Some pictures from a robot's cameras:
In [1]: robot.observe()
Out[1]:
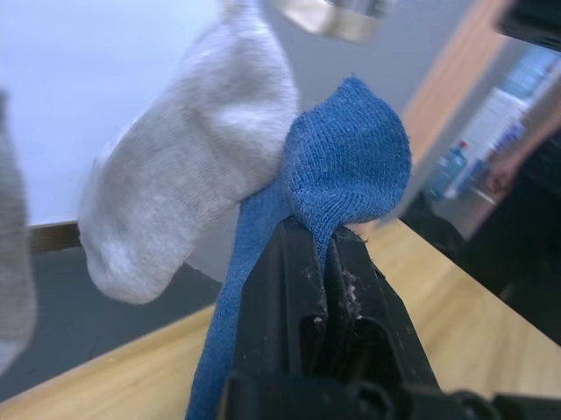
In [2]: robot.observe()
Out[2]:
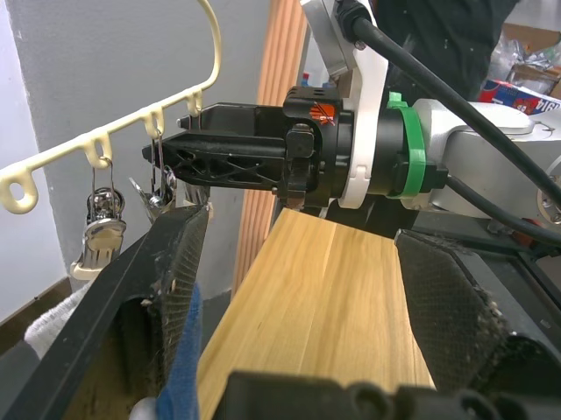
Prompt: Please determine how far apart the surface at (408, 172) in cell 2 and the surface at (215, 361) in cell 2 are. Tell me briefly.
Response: 297 mm or so.

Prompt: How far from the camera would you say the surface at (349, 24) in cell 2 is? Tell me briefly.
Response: Roughly 122 mm from the viewpoint.

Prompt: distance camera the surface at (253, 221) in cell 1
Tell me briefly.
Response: Approximately 112 mm.

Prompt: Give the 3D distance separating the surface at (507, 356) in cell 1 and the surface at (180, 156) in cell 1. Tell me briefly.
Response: The distance is about 367 mm.

